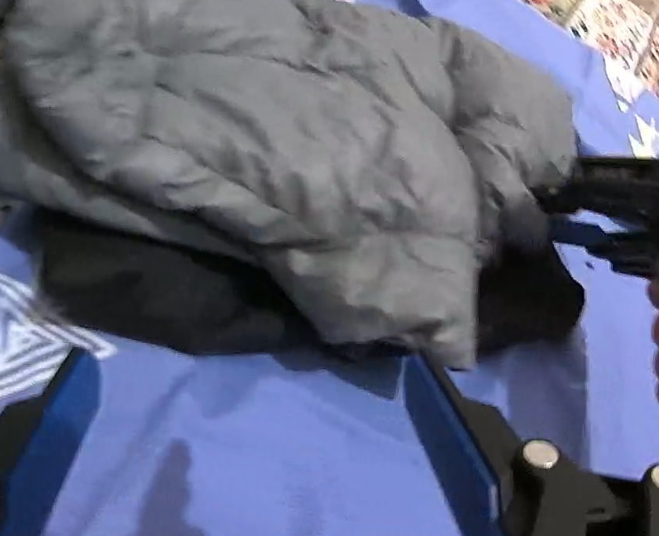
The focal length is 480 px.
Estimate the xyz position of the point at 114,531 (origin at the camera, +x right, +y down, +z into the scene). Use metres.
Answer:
(-0.086, 0.115, 0.171)

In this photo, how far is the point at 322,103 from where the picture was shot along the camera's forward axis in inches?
9.34

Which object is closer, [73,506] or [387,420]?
[73,506]

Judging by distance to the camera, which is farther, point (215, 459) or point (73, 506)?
point (215, 459)

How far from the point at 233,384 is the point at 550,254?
0.814 feet

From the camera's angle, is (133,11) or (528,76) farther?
(528,76)

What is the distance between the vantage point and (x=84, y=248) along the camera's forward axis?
20.4 centimetres

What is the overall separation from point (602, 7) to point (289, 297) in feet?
2.174

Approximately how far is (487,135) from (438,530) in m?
0.240

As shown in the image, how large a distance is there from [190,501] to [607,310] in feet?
1.328

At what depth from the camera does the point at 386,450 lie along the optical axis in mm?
250

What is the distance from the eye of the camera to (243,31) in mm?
244

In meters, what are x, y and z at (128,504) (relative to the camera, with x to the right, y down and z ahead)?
(-0.084, 0.105, 0.181)

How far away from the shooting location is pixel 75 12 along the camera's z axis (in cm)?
15.8

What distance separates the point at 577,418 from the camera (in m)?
0.308

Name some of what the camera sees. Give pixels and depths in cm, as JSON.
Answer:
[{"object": "lavender patterned bedsheet", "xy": [283, 525], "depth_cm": 20.6}, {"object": "grey puffer jacket", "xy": [243, 149], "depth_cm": 21.2}]

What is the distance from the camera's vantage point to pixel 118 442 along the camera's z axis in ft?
0.651

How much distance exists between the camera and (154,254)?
21.9cm
